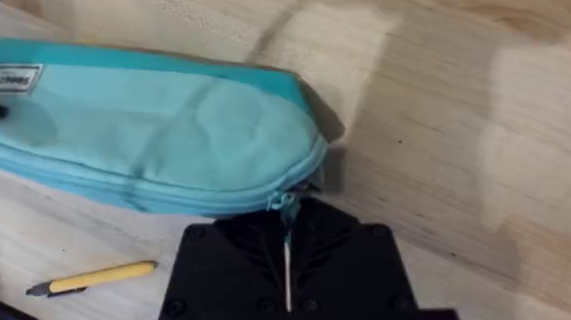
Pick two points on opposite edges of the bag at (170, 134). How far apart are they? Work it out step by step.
Actual size: about 17.8 cm
Edges: (9, 113), (325, 155)
Apparent size = sqrt((325 - 9)^2 + (155 - 113)^2) = 319 px
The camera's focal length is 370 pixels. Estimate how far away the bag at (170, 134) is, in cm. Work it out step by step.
Distance = focal length * actual size / apparent size = 370 * 17.8 / 319 = 20.6 cm
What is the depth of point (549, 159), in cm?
20.9
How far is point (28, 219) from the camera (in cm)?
31.8
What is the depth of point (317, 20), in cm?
20.8
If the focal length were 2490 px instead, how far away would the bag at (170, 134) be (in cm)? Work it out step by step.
Distance = focal length * actual size / apparent size = 2490 * 17.8 / 319 = 138.9 cm
